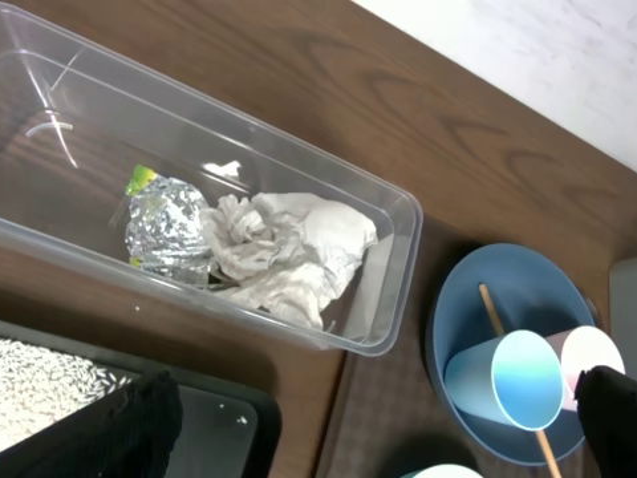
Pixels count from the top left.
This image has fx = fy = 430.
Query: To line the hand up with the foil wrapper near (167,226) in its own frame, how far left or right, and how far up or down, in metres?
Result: left 0.156 and down 0.060
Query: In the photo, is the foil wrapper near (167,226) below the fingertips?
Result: no
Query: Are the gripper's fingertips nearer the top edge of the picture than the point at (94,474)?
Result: yes
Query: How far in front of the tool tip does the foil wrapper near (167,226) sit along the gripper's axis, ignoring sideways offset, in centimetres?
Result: 22.2
